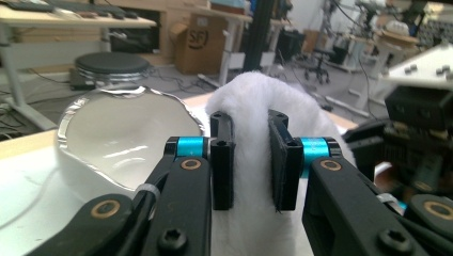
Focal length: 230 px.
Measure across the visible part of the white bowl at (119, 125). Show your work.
Real size ≈ 13.1 cm
Opposite edges: (65, 182), (166, 94)
Apparent size = √((166 - 65)² + (182 - 94)²) = 134 px
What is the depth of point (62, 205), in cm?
22.4
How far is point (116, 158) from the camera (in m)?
0.264
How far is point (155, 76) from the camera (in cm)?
246.9
